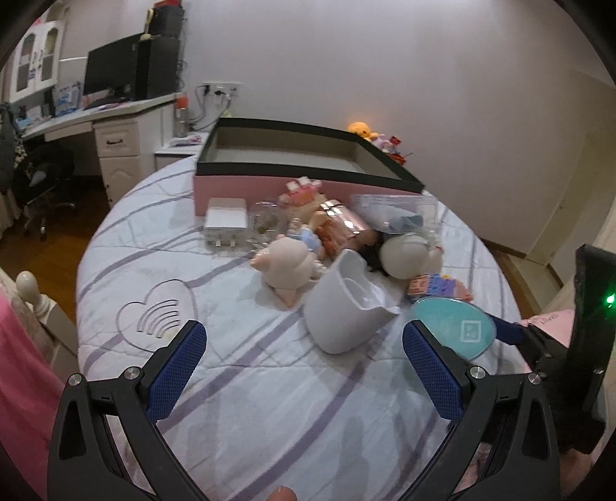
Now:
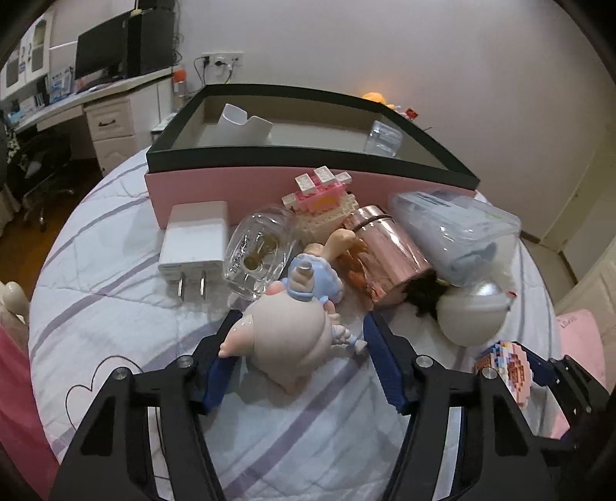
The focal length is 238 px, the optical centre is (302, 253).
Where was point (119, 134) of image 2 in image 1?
[125, 153]
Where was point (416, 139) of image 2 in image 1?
[381, 161]
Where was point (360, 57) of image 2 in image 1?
[347, 89]
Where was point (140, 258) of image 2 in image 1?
[183, 230]
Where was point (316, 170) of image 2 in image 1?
[299, 179]
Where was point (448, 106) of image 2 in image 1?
[429, 131]
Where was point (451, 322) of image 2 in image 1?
[391, 267]
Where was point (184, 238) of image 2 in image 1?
[220, 215]
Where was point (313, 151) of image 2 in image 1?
[299, 167]
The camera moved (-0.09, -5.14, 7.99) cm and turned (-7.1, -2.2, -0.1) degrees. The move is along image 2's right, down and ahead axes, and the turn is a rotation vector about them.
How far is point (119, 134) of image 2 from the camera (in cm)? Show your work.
In image 1: (125, 153)
Lens distortion: too large to triangulate
Depth ~ 74.1 cm
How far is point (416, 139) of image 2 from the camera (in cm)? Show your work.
In image 1: (381, 161)
Lens distortion: too large to triangulate
Depth ~ 25.9 cm
